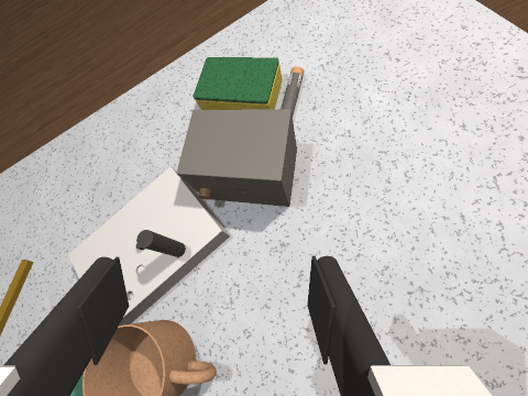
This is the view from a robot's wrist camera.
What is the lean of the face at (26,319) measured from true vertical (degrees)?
90°.
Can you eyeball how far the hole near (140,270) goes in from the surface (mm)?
3 millimetres.
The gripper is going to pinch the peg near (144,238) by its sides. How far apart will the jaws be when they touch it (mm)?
17 millimetres.
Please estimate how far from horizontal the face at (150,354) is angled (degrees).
0°.
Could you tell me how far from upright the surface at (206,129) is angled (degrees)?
90°.
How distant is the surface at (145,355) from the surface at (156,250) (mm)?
139 millimetres.
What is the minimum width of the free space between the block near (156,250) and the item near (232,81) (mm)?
97 millimetres.
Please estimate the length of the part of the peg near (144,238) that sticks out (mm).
66 millimetres.
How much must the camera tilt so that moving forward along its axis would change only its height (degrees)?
22°.
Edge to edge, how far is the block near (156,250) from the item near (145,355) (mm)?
15 millimetres.
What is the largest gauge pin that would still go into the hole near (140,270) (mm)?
12 millimetres.
